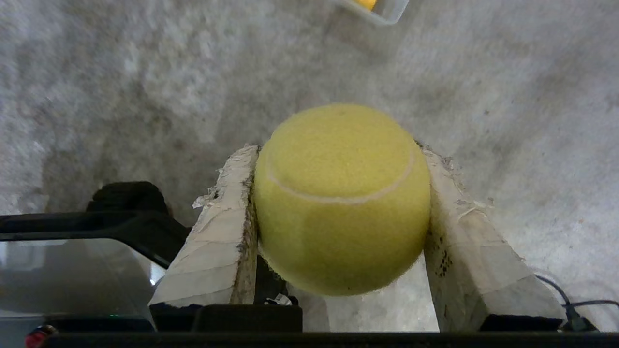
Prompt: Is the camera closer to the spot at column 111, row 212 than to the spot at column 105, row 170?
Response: yes

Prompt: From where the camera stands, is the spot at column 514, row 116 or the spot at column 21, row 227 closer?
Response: the spot at column 21, row 227

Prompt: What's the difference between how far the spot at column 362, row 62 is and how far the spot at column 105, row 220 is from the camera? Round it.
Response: 14 cm

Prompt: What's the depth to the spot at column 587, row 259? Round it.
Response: 55 cm

